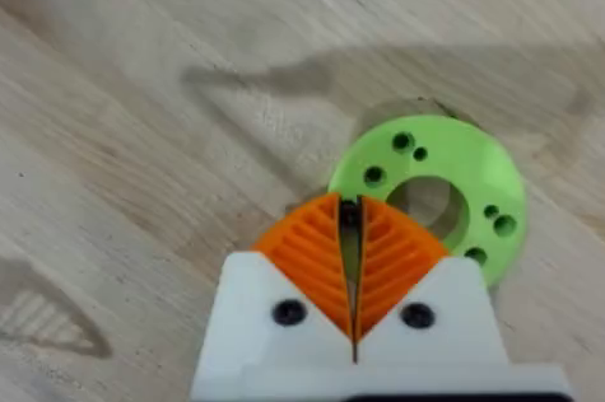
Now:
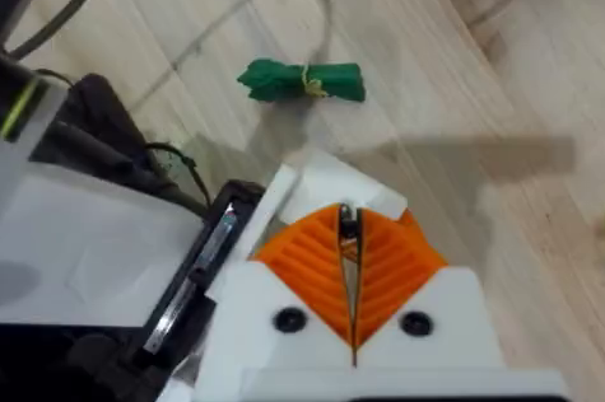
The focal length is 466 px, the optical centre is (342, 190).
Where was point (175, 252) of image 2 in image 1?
out of view
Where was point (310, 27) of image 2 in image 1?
out of view
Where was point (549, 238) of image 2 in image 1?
hidden
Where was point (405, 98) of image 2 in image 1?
out of view
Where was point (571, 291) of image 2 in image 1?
hidden
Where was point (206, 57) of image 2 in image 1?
out of view
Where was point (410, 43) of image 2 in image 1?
out of view
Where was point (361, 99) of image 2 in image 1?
out of view
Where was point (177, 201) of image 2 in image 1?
out of view
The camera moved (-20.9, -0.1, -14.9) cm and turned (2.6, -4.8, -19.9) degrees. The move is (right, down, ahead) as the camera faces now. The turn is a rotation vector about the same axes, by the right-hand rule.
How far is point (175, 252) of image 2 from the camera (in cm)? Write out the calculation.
In image 1: out of view, so can't triangulate
Depth ≈ 20.6 cm
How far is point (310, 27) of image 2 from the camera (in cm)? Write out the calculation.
In image 1: out of view, so can't triangulate
Depth ≈ 39.0 cm
